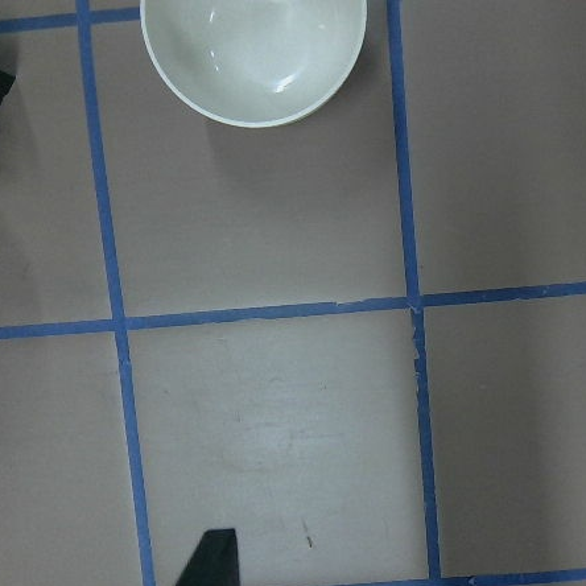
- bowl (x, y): (260, 56)
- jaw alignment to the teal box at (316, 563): Not in view.
